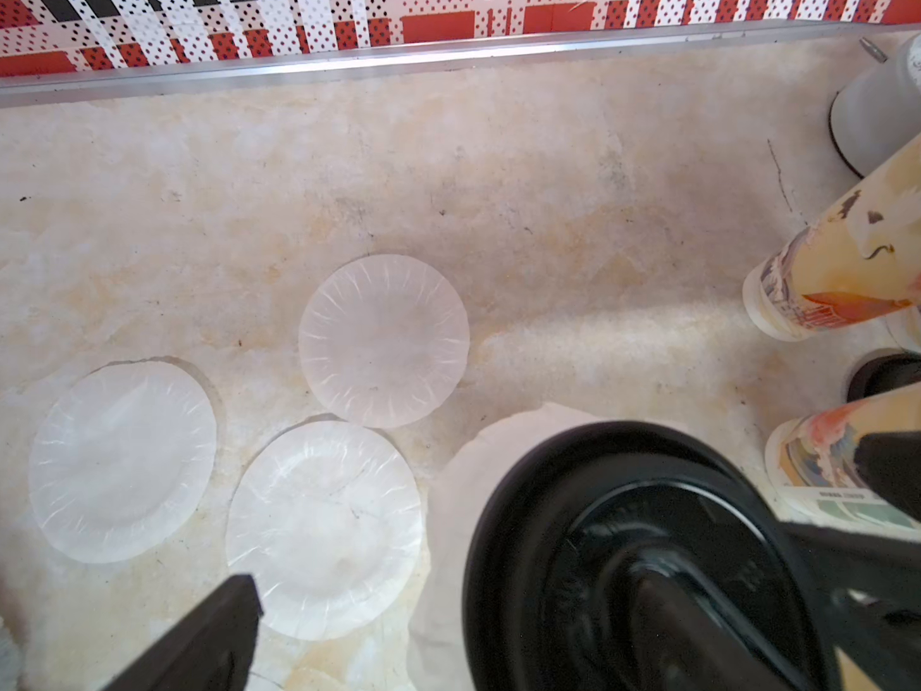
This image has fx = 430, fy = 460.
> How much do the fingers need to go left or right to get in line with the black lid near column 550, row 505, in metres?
right 0.025 m
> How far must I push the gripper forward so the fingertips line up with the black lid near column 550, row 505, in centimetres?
around 1.2 cm
